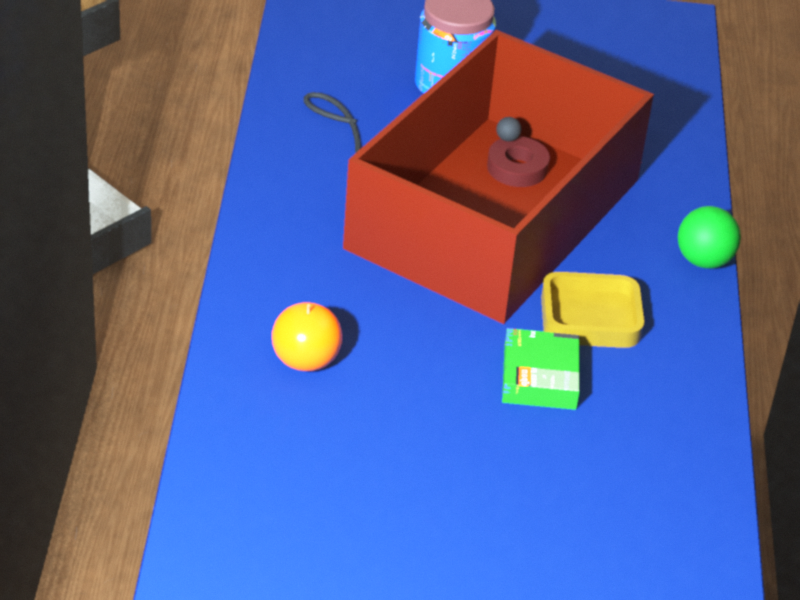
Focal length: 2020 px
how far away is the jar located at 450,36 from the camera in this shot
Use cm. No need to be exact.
Approx. 230 cm.
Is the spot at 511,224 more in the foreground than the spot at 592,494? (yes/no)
No.
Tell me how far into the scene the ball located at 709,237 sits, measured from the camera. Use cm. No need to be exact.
Approx. 212 cm.
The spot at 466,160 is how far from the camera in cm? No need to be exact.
Approx. 228 cm.
